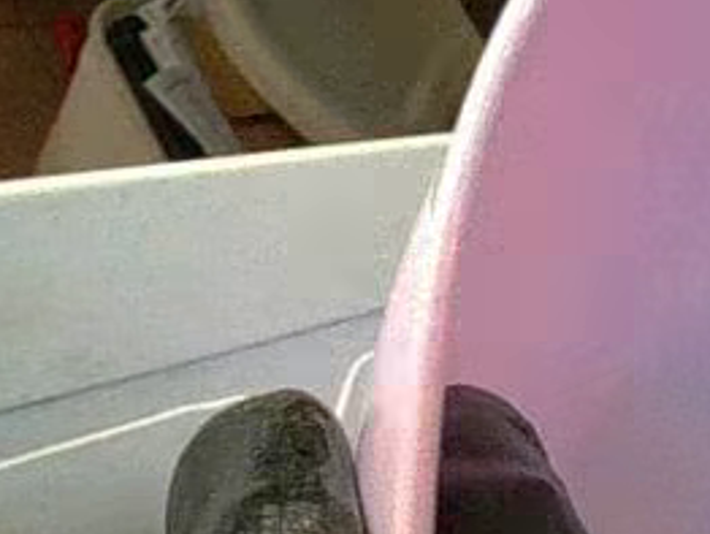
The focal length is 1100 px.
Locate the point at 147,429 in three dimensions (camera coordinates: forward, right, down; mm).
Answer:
(116, -22, 17)

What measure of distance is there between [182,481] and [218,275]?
3.9 cm

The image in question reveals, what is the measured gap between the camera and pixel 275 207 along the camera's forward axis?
0.476ft

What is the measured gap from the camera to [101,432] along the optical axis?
11.2 centimetres

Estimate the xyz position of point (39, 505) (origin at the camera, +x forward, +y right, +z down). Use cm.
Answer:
(10.3, -3.1, 2.3)

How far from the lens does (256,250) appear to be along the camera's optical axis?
0.14 m

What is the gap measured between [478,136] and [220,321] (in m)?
0.06

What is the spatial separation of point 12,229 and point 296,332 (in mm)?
37

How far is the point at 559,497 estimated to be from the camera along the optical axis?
0.07 meters

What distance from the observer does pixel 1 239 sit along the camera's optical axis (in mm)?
118

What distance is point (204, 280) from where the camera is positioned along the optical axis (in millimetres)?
132

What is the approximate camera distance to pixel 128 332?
0.397 ft

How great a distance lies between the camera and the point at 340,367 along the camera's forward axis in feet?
0.45

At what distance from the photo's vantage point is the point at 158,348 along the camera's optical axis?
0.402 feet

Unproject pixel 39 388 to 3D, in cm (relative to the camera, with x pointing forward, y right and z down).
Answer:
(11.1, -3.3, 1.2)

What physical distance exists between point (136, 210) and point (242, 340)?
2.0 centimetres
